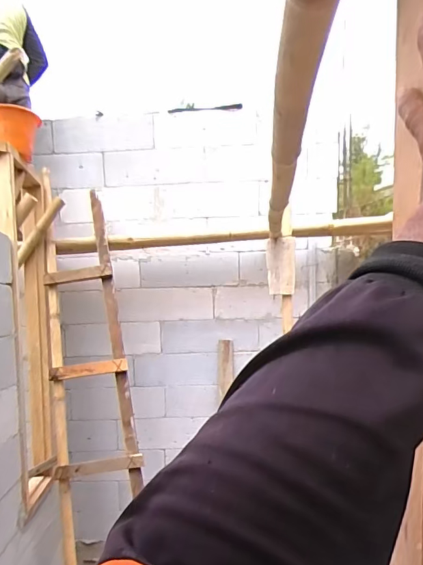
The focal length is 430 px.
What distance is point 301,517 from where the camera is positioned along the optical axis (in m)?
0.190

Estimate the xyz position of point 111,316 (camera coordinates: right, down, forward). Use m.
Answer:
(-0.503, 0.180, 2.114)

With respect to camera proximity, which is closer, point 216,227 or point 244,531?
point 244,531

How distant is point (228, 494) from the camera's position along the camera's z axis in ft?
0.618

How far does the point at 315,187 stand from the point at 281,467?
2.574 meters

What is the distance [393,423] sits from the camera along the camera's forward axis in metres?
0.205

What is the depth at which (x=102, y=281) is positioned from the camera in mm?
2126

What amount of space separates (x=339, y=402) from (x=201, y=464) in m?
0.072

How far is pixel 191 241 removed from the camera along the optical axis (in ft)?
7.523

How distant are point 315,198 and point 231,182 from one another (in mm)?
493

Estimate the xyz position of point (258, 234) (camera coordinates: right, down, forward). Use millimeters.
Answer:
(215, -207, 2254)

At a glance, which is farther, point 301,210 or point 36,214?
point 301,210

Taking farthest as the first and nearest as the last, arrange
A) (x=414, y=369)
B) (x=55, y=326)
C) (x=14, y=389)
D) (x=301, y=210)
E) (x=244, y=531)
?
1. (x=301, y=210)
2. (x=55, y=326)
3. (x=14, y=389)
4. (x=414, y=369)
5. (x=244, y=531)

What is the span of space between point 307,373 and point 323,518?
0.069 meters

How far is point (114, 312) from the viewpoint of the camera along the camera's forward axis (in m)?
2.126

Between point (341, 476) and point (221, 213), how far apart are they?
250.3cm

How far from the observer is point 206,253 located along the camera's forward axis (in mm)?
2685

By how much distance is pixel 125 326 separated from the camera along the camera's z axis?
2.566 meters

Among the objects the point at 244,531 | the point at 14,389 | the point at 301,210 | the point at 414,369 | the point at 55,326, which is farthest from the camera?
the point at 301,210

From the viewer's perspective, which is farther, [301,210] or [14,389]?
[301,210]

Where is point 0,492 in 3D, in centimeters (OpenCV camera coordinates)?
(-74.7, 73.9, 135.3)

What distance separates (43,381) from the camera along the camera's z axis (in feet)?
6.893

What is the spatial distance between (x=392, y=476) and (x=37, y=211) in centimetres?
218.4
